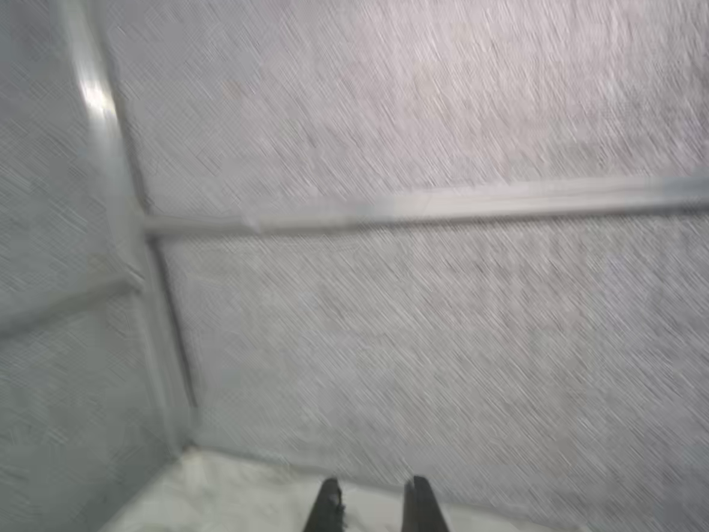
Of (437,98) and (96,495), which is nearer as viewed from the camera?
(437,98)

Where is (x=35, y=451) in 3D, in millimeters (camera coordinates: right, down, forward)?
(-531, 290, 701)

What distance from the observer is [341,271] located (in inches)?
27.10

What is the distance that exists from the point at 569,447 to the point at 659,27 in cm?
52.4

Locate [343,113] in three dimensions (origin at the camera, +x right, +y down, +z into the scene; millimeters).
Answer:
(-14, -207, 597)

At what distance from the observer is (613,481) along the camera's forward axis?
0.566m

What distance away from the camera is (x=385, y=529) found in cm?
60.6

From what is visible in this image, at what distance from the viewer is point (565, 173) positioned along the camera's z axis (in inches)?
19.34

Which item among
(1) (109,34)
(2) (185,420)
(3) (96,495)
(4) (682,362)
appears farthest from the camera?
(2) (185,420)

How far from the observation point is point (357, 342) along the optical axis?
2.344 ft

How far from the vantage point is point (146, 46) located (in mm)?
710

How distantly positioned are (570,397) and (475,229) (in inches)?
10.73

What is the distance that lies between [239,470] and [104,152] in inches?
23.94

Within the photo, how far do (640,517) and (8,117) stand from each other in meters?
1.115

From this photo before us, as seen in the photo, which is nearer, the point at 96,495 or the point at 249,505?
the point at 249,505

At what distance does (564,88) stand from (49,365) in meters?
0.888

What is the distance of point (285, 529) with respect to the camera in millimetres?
636

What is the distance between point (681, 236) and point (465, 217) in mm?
259

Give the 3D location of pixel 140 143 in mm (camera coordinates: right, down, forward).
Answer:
(-394, -210, 780)

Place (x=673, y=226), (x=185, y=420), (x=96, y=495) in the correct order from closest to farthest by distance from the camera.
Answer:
(x=673, y=226) < (x=96, y=495) < (x=185, y=420)

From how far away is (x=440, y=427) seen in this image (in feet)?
2.225

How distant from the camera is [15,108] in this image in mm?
679

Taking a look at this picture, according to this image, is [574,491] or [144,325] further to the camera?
[144,325]
